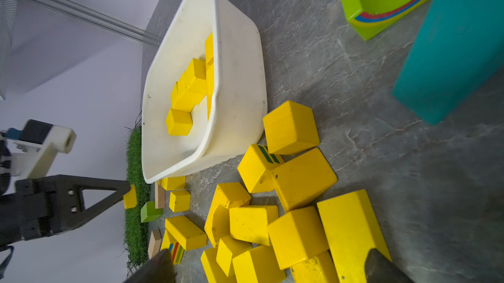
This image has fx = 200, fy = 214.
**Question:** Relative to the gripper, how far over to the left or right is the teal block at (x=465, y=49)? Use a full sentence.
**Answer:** Measured left/right from the fingertips, the teal block at (x=465, y=49) sits 7.8cm right.

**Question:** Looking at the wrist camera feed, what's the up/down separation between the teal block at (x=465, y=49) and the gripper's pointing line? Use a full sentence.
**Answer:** The gripper-frame vertical offset from the gripper line to the teal block at (x=465, y=49) comes out to 8.6cm up.

